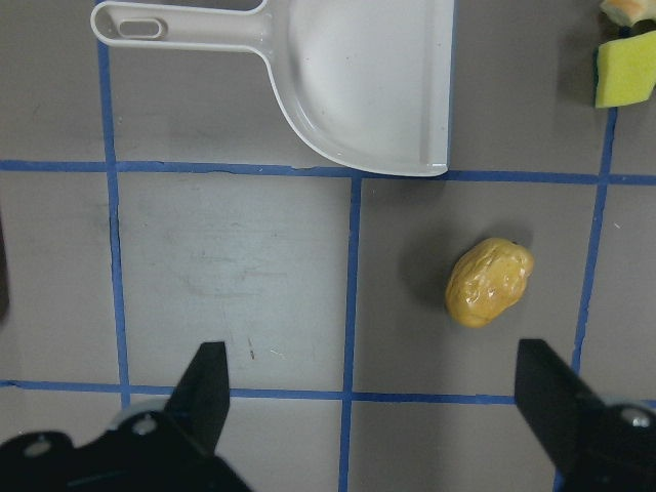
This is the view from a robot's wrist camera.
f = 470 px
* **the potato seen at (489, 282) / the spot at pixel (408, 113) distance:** 17.6cm
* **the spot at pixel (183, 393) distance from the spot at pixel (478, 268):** 37.8cm
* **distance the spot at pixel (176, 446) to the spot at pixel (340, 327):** 39.4cm
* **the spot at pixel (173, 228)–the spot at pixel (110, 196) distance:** 7.0cm
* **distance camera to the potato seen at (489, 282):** 44.2cm
